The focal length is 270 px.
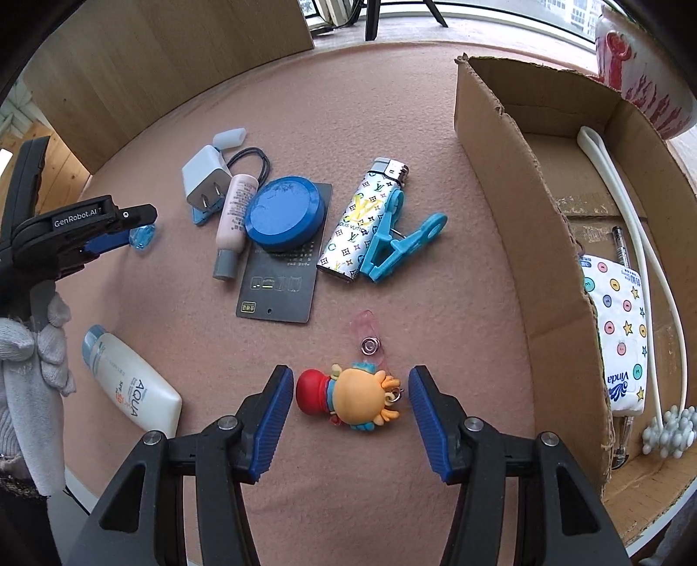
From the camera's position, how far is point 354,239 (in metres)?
0.137

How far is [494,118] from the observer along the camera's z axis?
0.087 meters

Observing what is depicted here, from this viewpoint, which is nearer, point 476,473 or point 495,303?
point 476,473

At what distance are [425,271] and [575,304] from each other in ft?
0.266

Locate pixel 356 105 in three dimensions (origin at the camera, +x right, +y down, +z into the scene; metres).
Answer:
(0.006, -0.166, 0.183)

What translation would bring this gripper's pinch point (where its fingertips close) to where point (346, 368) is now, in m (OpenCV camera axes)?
(-0.003, -0.003, 0.002)

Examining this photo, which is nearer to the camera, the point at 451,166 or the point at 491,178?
the point at 491,178

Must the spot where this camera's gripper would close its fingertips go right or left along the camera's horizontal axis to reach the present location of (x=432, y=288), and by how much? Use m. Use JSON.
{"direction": "right", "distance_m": 0.041}

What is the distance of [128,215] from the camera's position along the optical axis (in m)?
0.152

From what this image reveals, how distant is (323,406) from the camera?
0.117 meters

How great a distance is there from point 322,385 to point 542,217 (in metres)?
0.116

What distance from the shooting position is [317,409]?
0.388 feet

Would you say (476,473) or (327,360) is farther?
(327,360)

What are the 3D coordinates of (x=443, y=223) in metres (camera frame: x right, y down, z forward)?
(0.049, -0.041, 0.130)

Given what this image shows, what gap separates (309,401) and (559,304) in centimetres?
11.3

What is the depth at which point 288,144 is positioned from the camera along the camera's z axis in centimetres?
18.4

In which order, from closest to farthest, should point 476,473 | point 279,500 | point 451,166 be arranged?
point 476,473
point 279,500
point 451,166

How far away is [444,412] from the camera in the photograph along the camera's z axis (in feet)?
0.267

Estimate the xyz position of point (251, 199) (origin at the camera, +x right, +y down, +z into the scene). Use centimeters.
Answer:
(-6.5, -6.8, 15.9)

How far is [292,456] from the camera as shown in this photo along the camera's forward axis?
0.125 meters

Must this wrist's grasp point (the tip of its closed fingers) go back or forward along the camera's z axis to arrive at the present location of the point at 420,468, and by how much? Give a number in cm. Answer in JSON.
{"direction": "back", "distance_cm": 1.8}

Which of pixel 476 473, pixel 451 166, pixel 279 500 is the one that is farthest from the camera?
pixel 451 166

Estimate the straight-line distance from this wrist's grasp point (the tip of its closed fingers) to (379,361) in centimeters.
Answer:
1.5

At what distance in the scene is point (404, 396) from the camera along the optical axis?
122 mm

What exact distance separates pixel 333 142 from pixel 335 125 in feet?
0.073

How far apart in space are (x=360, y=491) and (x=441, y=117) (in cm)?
25.3
